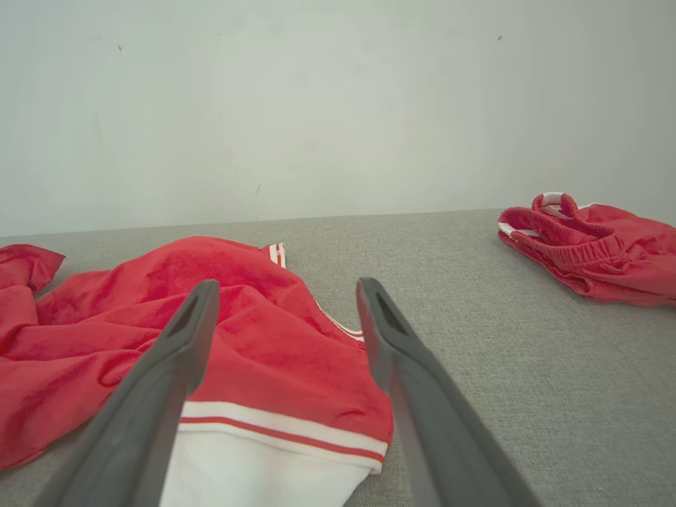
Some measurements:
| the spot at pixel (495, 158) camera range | 60 cm |
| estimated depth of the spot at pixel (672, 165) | 61 cm |
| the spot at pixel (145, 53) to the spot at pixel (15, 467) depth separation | 36 cm |
